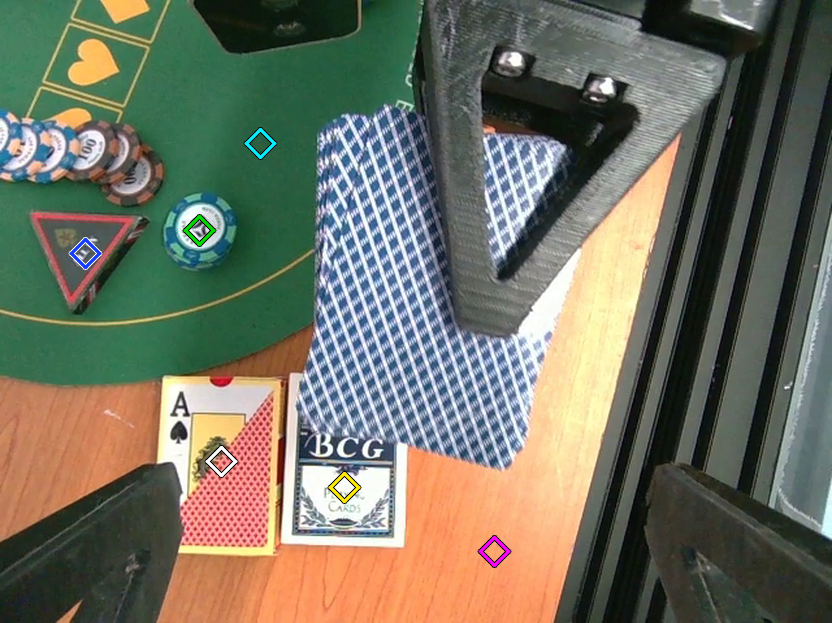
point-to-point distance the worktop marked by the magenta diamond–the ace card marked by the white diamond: 6.2 in
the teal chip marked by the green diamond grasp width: 1.7 in
